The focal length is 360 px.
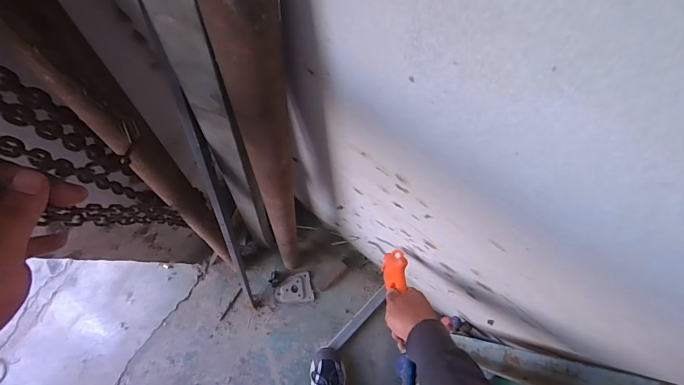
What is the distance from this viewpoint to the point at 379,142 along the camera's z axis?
0.34 m

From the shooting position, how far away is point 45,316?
45.87 inches

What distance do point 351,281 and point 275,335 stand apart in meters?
0.29

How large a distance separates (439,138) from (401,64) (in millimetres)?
68

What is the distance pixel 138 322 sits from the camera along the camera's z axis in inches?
45.07

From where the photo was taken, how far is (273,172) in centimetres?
41.0

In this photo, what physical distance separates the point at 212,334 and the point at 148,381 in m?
0.23

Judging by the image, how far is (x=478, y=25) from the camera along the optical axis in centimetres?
15.8

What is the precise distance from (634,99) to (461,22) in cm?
7.6

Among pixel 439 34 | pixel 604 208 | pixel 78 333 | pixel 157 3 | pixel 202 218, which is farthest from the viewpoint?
pixel 78 333

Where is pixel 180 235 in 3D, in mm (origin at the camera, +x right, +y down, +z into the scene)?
(-425, 113, 945)

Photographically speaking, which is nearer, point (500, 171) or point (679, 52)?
point (679, 52)

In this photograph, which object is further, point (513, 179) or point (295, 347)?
point (295, 347)

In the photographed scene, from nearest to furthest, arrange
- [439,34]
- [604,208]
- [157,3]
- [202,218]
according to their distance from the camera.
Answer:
[439,34] → [604,208] → [157,3] → [202,218]

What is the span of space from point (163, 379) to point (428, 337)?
39.57 inches

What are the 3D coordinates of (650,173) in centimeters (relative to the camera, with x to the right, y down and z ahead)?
(14.1, -0.9, 16.4)

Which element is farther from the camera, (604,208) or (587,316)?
(587,316)

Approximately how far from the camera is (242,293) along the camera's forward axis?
116.8 centimetres

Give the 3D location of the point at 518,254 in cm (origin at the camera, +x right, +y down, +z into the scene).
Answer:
(16.9, 6.0, 34.4)

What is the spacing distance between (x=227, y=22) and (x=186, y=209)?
467mm

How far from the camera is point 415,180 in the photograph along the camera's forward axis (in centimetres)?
36.5

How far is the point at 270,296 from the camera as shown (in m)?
1.18

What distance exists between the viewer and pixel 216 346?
1144 mm
